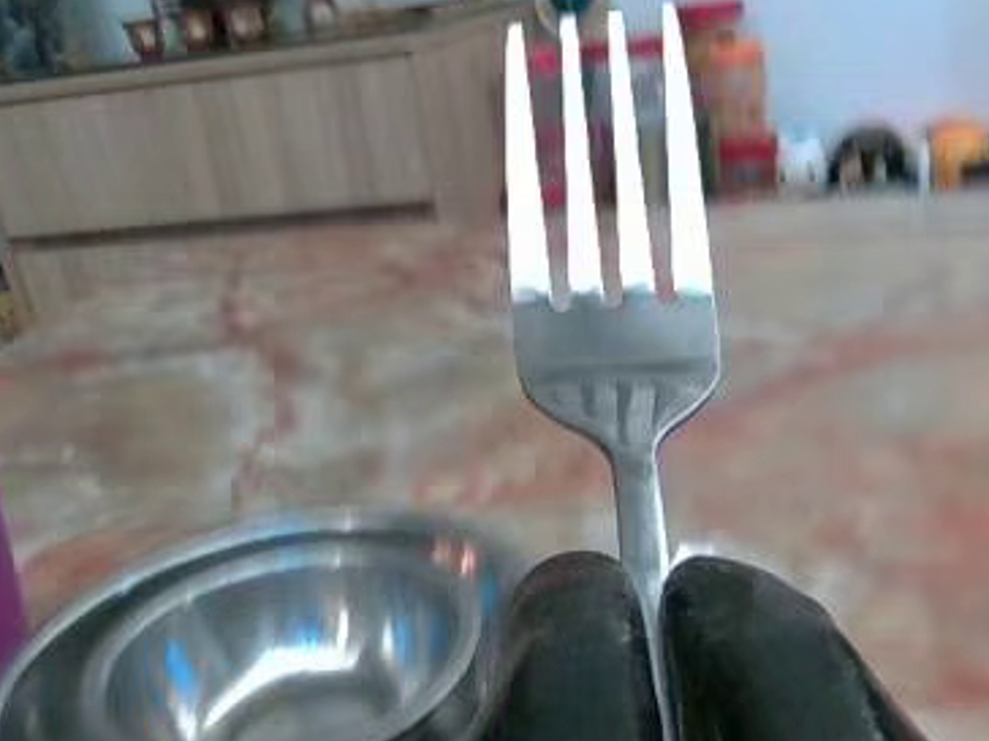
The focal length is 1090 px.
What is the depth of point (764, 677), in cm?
7.2
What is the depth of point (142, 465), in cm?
60.2
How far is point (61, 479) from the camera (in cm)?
59.3
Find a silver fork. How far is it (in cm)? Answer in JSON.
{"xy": [623, 367], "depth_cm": 12.5}
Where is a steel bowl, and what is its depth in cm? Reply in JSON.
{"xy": [278, 679], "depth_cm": 36.9}
